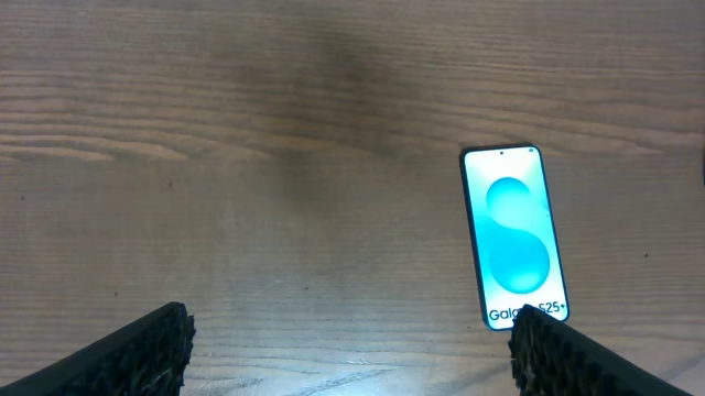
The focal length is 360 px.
> From the wrist camera view, is the phone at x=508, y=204 on the gripper's left side?
nope
> Determine the axial distance between the fingertips and the phone.
about 21.1 centimeters
